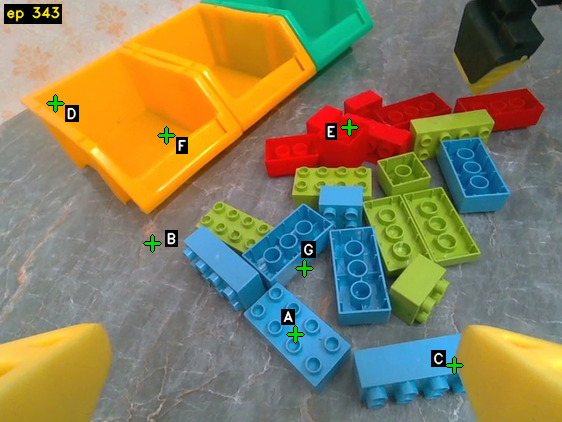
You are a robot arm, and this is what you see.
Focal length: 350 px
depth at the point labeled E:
30 cm
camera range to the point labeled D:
35 cm
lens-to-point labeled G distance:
26 cm
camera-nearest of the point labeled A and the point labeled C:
The point labeled C
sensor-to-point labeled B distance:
30 cm
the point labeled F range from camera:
39 cm
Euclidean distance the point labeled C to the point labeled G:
12 cm
